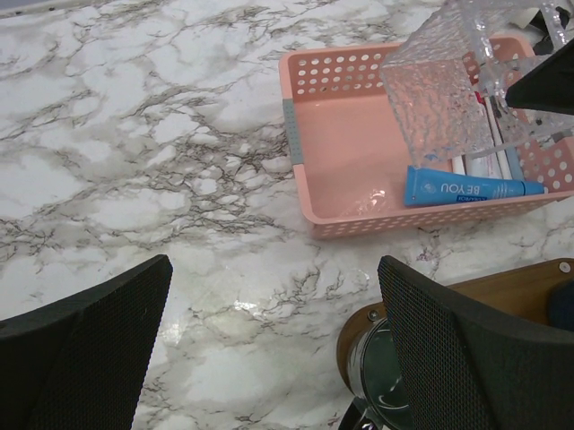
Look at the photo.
**Question:** In this picture, how far from the camera is the blue tube seen at x=429, y=185? Report lengths in inches. Roughly is fine. Answer in a sentence.
**Answer:** Measured from the camera, the blue tube seen at x=429, y=185 is 16 inches away.

**Question:** In this picture, how far from the camera is the pink basket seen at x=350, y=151? Report lengths in inches. Roughly is fine. Answer in a sentence.
**Answer:** Measured from the camera, the pink basket is 18 inches away.

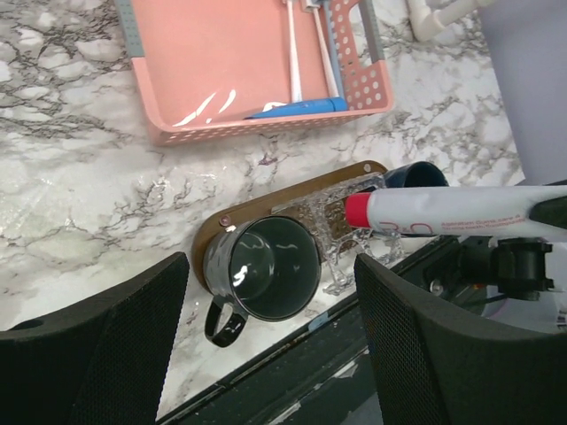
**Question:** In this picture, how far from the camera is the pink basket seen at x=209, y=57? Report lengths in inches. Roughly is fine. Answer in a sentence.
**Answer:** Measured from the camera, the pink basket is 16 inches away.

**Question:** In this picture, how far from the camera is the white toothpaste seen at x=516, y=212? Report lengths in inches. Roughly is fine. Answer in a sentence.
**Answer:** Measured from the camera, the white toothpaste is 8 inches away.

